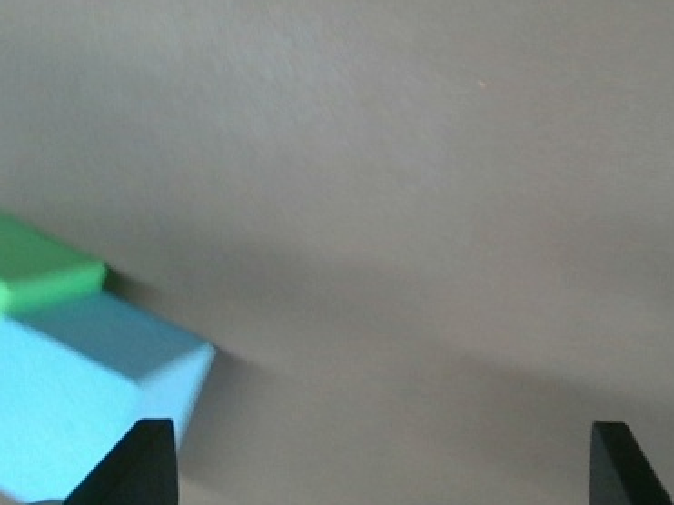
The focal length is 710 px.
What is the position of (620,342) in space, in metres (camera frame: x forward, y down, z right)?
(0.270, 0.036, 0.112)

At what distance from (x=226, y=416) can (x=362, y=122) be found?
0.14m

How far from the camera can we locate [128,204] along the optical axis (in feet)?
1.05

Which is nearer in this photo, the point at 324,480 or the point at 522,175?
the point at 522,175

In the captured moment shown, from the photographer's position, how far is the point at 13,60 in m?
0.33

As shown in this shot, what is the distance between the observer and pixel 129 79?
1.024 ft

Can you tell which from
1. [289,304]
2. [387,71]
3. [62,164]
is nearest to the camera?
[387,71]

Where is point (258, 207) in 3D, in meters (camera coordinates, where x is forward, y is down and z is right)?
(0.303, -0.019, -0.032)

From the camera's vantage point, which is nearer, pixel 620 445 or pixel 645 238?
pixel 620 445

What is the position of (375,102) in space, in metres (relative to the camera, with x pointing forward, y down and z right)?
(0.285, -0.061, 0.016)

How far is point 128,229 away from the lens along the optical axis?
0.32 metres

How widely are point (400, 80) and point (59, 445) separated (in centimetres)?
18.5

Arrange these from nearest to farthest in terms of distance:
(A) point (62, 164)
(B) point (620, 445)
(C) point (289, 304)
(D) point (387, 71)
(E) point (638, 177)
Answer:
(B) point (620, 445) < (E) point (638, 177) < (D) point (387, 71) < (C) point (289, 304) < (A) point (62, 164)

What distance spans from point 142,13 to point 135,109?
0.136 feet

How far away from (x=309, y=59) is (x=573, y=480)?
203 mm

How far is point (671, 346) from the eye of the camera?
0.27 meters

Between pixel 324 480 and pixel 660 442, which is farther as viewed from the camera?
pixel 324 480

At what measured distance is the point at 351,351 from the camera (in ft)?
0.98

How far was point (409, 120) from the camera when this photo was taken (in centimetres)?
28.2

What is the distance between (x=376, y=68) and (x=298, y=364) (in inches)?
5.05

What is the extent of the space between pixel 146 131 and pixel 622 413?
9.08 inches

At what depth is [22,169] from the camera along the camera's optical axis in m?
0.33

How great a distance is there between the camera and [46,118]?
1.066ft
